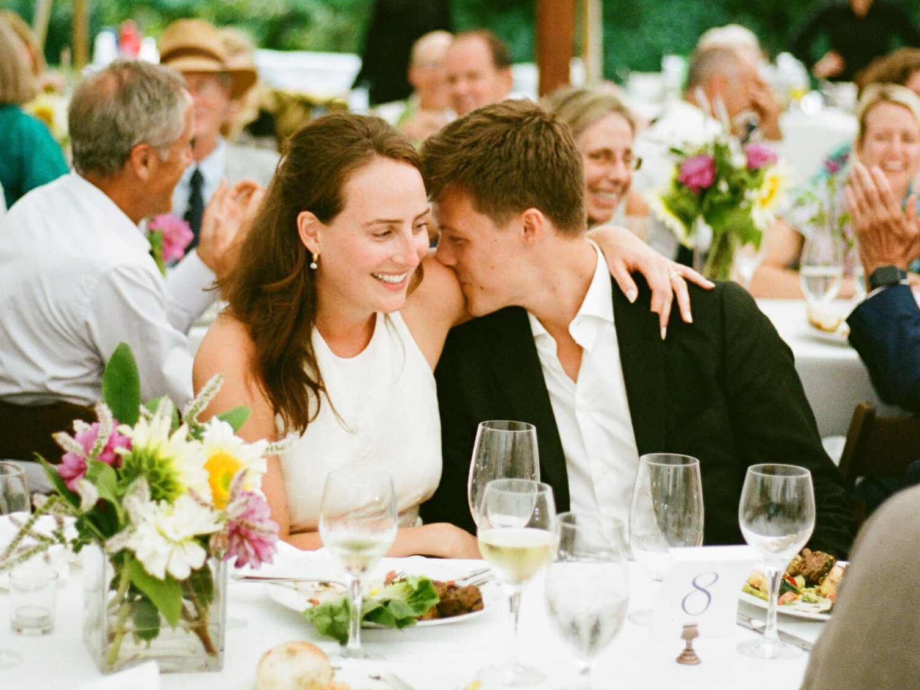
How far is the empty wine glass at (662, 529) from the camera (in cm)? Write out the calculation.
Opposite edges: (659, 453), (659, 590)
Real span across the line of sight ≈ 16.4 cm
Span in pixels = 590 − 453 = 137 px
Focal length ≈ 1520 px
Distance from the camera = focal length × real span ÷ span in pixels = 1520 × 16.4 ÷ 137 = 182.0 cm
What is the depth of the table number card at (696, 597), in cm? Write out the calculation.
Opposite edges: (651, 631), (753, 550)
Real span across the line of sight ≈ 15.0 cm
Span in pixels = √((753 − 651)² + (631 − 550)²) = 130 px
Distance from the camera = focal length × real span ÷ span in pixels = 1520 × 15.0 ÷ 130 = 175.4 cm
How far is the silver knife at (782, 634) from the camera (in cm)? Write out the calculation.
Opposite edges: (737, 619), (813, 648)
Real span across the line of sight ≈ 9.8 cm
Span in pixels = √((813 − 737)² + (648 − 619)²) = 81 px
Distance from the camera = focal length × real span ÷ span in pixels = 1520 × 9.8 ÷ 81 = 183.9 cm
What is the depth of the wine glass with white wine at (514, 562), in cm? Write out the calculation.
Opposite edges: (516, 478), (516, 686)
Real span across the line of sight ≈ 22.8 cm
Span in pixels = 686 − 478 = 208 px
Distance from the camera = focal length × real span ÷ span in pixels = 1520 × 22.8 ÷ 208 = 166.6 cm
